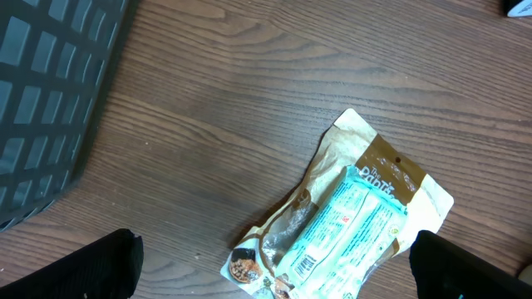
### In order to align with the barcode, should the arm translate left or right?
right

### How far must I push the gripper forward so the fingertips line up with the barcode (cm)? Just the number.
11.0

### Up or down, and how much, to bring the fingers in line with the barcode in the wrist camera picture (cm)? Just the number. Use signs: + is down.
+13.9

